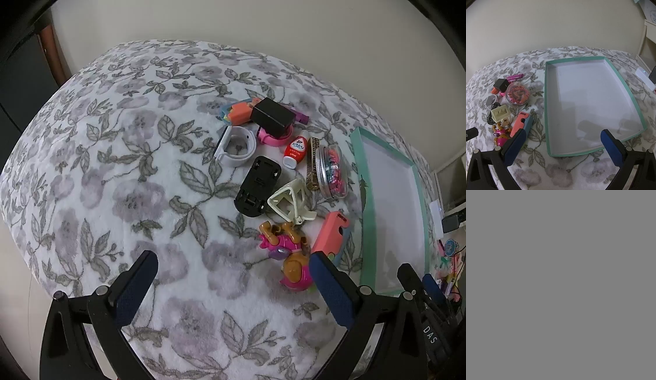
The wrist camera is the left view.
more distant: the red-and-white bottle at (295, 151) or the black clip holder at (258, 190) ... red-and-white bottle
estimated width of the black clip holder at (258, 190) (inches) ... 1.4
the black charger at (272, 118) depth estimate (inches) ... 8.1
